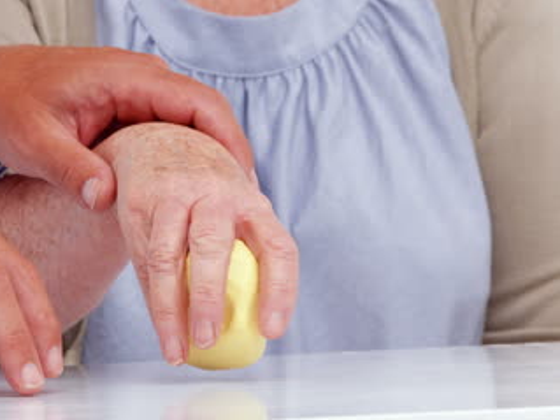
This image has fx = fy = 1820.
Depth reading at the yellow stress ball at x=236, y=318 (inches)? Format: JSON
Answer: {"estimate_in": 36.0}
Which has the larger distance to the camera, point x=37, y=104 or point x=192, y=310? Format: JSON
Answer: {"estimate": "point x=37, y=104"}
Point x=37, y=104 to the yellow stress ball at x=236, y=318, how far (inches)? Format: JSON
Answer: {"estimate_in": 8.8}
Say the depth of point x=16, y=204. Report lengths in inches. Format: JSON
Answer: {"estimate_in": 47.2}
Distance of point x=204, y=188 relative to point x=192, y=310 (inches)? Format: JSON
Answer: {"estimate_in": 3.0}
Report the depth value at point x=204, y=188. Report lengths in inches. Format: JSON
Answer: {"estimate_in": 36.5}
